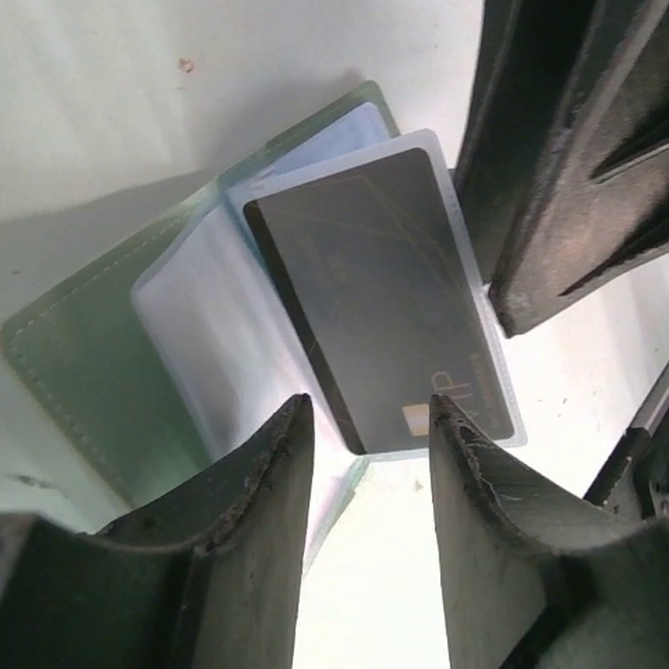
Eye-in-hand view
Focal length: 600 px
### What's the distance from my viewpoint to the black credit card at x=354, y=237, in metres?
0.158 metres.

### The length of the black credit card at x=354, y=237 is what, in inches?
3.3 inches.

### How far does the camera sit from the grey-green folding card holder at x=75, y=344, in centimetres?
14.3 centimetres.

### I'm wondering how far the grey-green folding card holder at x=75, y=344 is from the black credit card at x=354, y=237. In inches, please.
2.9 inches.

